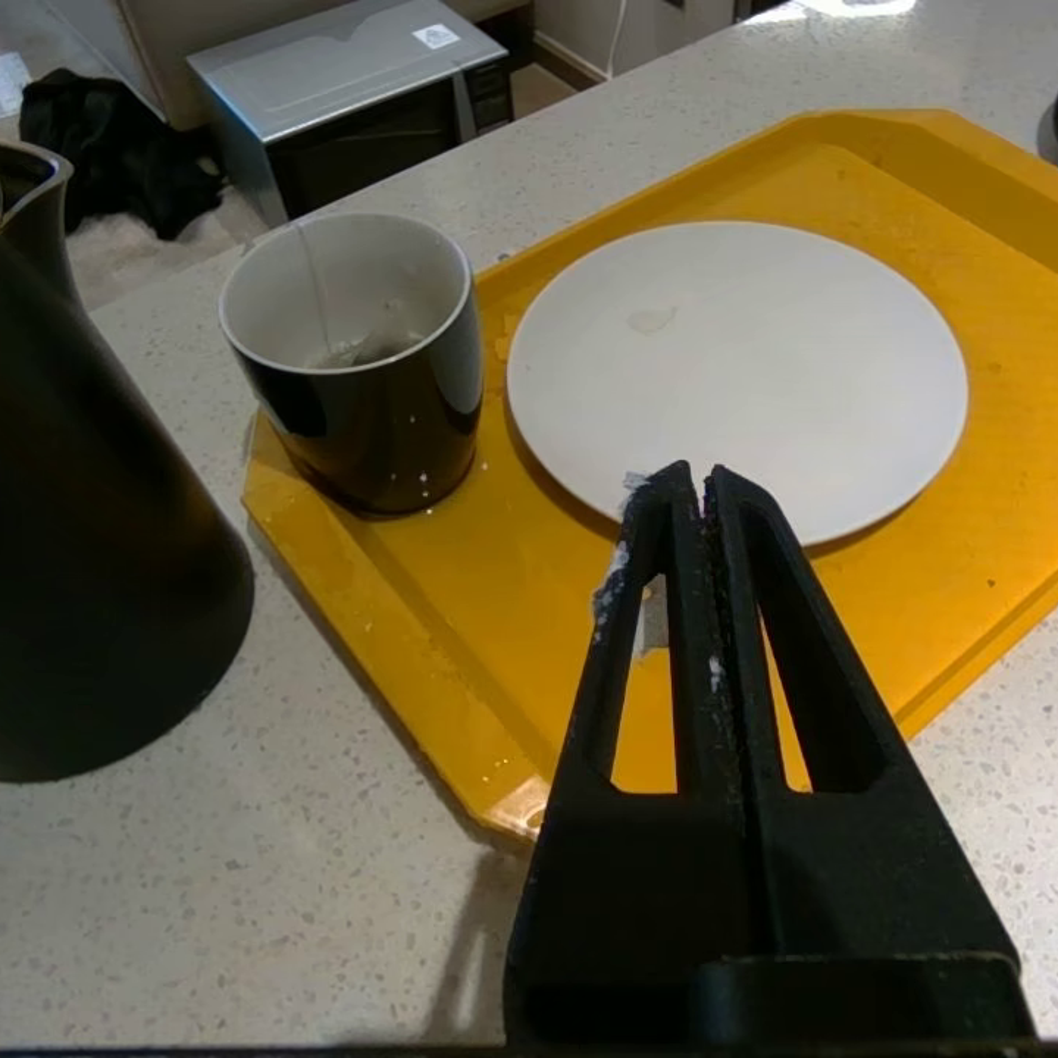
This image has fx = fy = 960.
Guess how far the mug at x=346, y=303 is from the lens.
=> 38.0 centimeters.
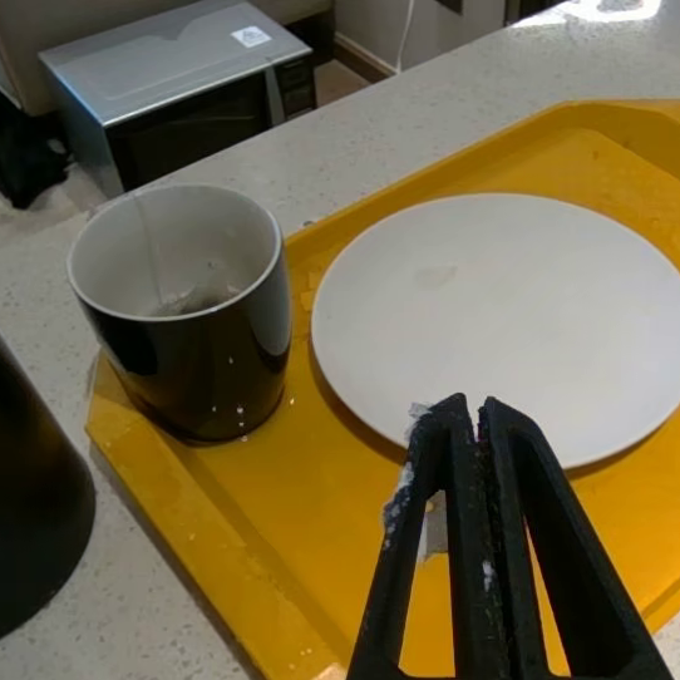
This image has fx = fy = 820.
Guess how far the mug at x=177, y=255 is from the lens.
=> 38.1 centimeters.
